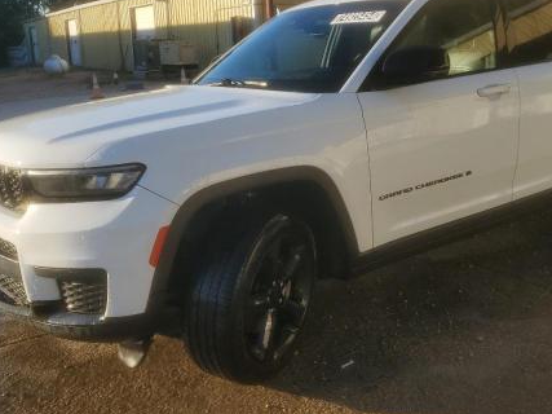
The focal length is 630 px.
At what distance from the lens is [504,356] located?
296cm

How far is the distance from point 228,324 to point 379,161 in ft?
3.33

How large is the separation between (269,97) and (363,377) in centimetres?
136

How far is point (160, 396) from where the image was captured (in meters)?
2.88

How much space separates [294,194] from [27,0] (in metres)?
66.6

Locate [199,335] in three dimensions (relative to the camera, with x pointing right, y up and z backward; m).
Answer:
(-0.30, -0.51, -2.59)

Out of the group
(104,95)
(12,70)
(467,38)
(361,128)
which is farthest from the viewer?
(12,70)

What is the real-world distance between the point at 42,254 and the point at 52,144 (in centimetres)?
43

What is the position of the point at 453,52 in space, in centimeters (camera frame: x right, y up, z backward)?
(97, 85, -335)

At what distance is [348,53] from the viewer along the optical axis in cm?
316

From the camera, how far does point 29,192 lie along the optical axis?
2.53 m

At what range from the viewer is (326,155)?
275cm

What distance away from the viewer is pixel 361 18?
3.33m

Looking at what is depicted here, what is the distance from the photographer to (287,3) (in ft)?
58.4

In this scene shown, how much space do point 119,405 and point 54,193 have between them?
1004mm

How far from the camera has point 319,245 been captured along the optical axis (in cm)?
305

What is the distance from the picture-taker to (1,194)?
2763 mm

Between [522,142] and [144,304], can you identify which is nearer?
[144,304]

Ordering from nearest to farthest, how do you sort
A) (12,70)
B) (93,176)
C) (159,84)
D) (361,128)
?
(93,176) → (361,128) → (159,84) → (12,70)

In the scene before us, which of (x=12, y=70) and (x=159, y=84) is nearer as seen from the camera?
(x=159, y=84)

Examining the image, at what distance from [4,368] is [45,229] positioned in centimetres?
118

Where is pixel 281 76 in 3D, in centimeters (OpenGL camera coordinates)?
(3, 69, -331)

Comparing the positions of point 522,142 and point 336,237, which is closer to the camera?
point 336,237
